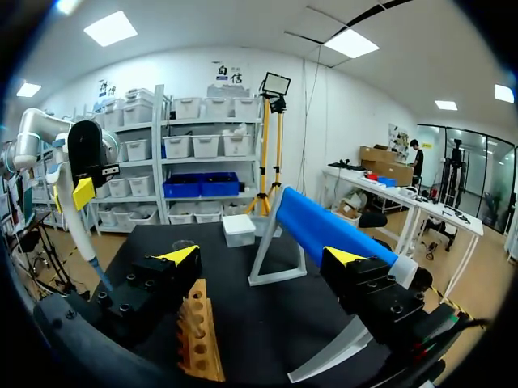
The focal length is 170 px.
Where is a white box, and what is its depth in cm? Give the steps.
Location: (241, 228)
Endpoints: (224, 232), (255, 227)
Apparent span = sqrt((255 - 224)^2 + (232 - 227)^2) = 31 px
Physical span ≈ 11.0 cm
Depth = focal length * physical span / apparent span = 170 * 11.0 / 31 = 60.3 cm
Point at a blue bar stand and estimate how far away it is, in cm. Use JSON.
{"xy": [332, 229], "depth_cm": 19.6}
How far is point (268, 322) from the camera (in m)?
0.287
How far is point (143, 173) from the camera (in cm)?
191.7
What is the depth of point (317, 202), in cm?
290.9
